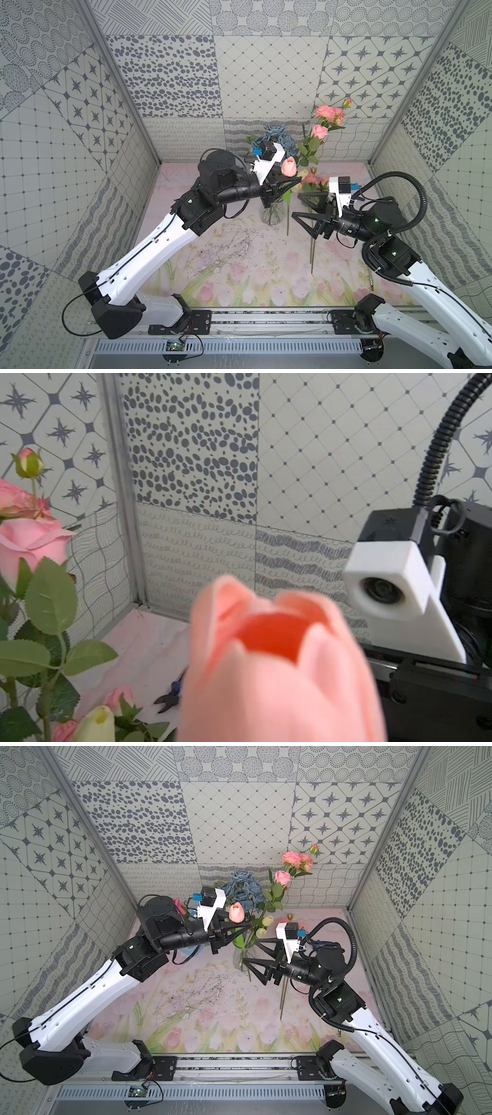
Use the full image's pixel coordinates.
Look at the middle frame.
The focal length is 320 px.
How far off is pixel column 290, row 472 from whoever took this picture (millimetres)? 634 mm.
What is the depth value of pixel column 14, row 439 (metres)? 0.561 m.
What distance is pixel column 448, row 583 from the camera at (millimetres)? 202 mm.
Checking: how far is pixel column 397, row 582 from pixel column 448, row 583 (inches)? 4.0 in.
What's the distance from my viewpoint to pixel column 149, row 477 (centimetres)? 77.9 cm.
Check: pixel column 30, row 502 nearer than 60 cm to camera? Yep.
